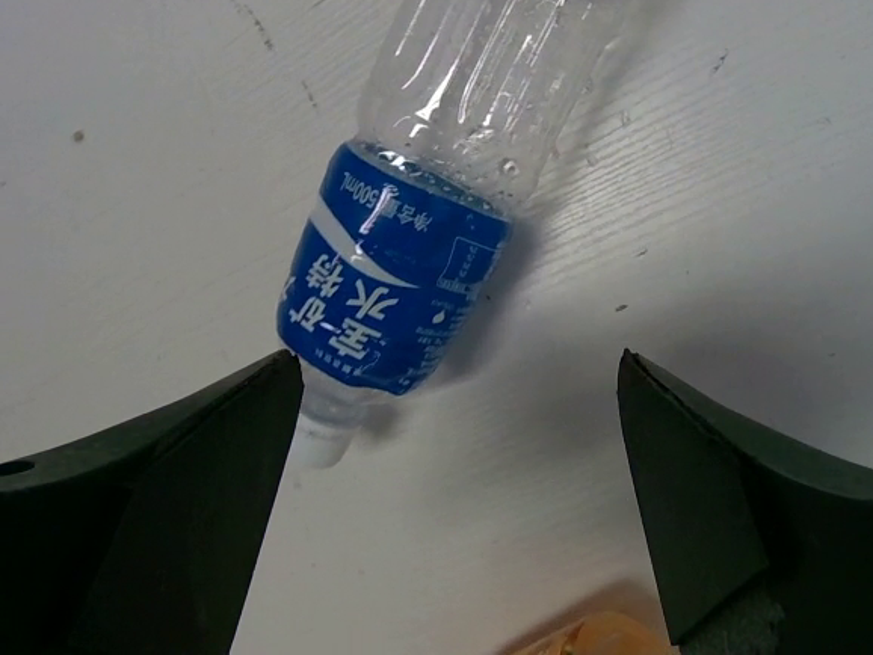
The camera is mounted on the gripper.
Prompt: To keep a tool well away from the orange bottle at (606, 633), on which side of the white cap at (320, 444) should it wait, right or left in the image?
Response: Left.

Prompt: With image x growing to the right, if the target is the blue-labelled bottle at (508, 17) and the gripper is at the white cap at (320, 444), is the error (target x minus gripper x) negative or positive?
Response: Positive.

